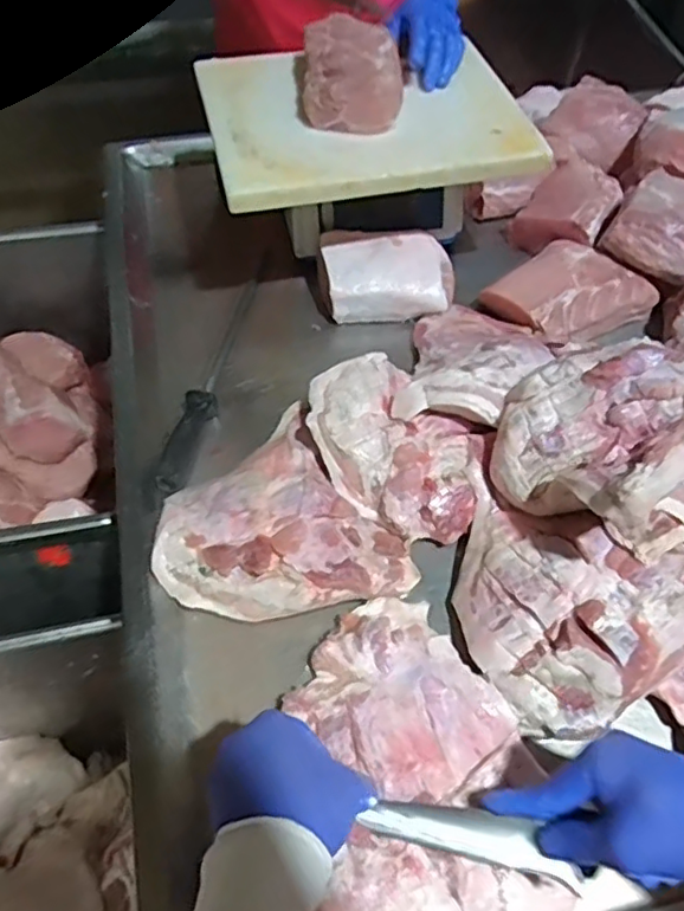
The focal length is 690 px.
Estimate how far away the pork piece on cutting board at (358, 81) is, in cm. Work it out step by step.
Edge pixels: (348, 14), (349, 134)
Actual size ≈ 14.2 cm
Size in the image = √((349 − 348)² + (134 − 14)²) = 120 px
Depth = focal length × actual size / size in the image = 690 × 14.2 / 120 = 81.7 cm
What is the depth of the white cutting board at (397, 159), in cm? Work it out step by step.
Edge pixels: (212, 139), (516, 100)
Actual size ≈ 37.2 cm
Size in the image = √((516 − 212)² + (139 − 100)²) = 306 px
Depth = focal length × actual size / size in the image = 690 × 37.2 / 306 = 83.9 cm
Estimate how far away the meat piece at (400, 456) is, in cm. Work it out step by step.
Edge pixels: (312, 381), (471, 523)
Actual size ≈ 21.1 cm
Size in the image = √((471 − 312)² + (523 − 381)²) = 213 px
Depth = focal length × actual size / size in the image = 690 × 21.1 / 213 = 68.4 cm
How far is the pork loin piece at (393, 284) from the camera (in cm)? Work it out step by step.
Edge pixels: (318, 278), (454, 278)
Actual size ≈ 16.8 cm
Size in the image = 454 − 318 = 136 px
Depth = focal length × actual size / size in the image = 690 × 16.8 / 136 = 85.2 cm
